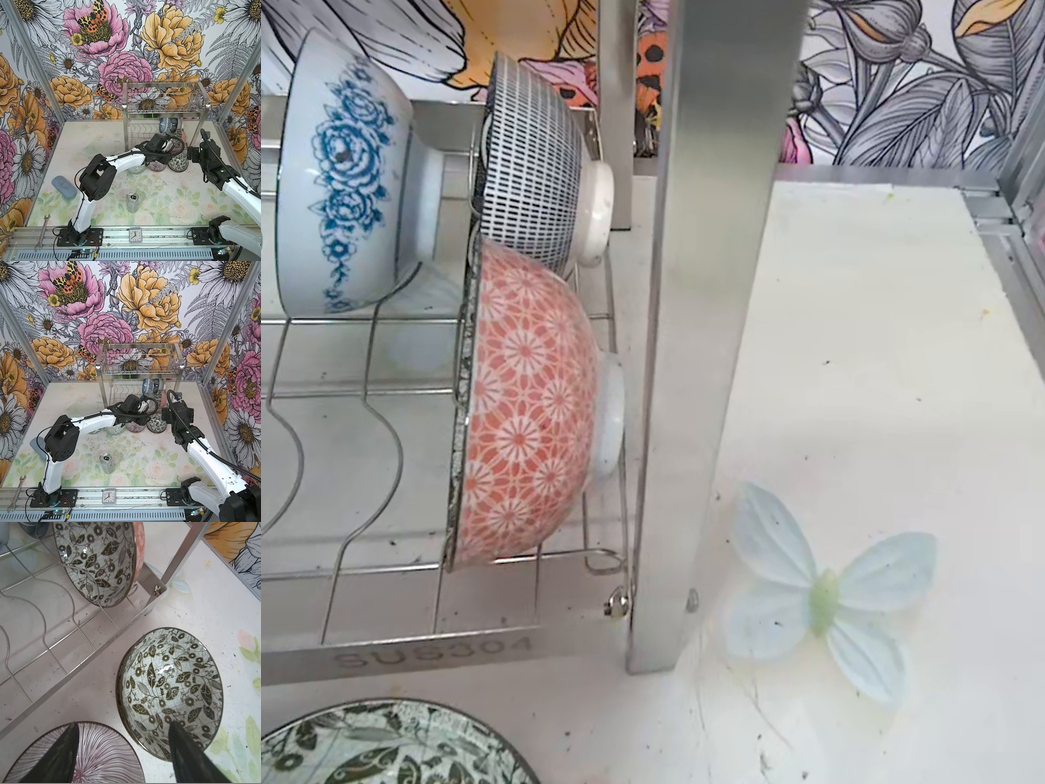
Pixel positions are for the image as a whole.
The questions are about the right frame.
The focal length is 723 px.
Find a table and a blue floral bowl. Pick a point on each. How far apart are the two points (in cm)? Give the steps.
Table: pixel (840, 775), depth ≈ 30.1 cm
Blue floral bowl: pixel (347, 182), depth ≈ 28.7 cm
Difference in the image plane ≈ 30.1 cm
Depth difference = 30.1 - 28.7 = 1.4 cm
Distance = √(difference in the image plane² + depth difference²) = √(30.1² + 1.4²) = 30.1 cm
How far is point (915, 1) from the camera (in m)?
0.471
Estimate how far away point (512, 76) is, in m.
0.304
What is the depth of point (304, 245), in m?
0.288
